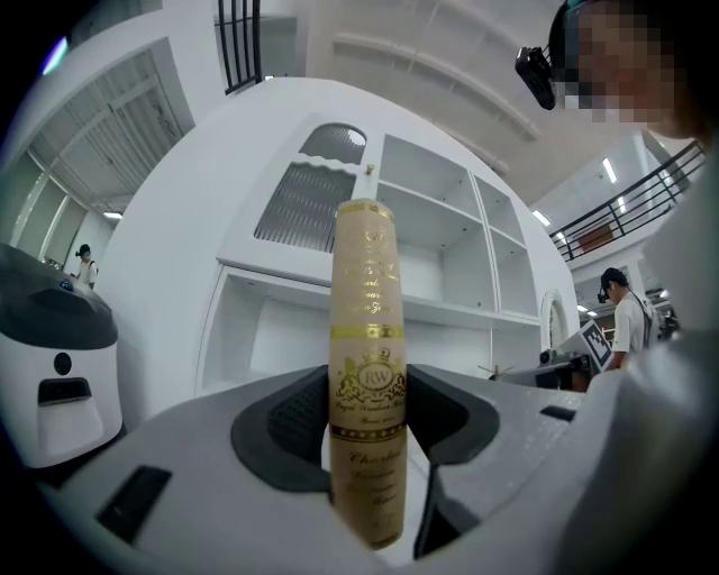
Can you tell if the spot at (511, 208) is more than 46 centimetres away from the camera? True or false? True.
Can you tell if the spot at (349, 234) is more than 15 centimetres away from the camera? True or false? False.
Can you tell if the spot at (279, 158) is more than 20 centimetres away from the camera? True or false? True.
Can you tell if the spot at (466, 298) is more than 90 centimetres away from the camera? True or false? False.
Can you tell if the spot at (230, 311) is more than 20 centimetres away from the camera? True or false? True.
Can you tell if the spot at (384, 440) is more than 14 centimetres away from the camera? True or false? False.
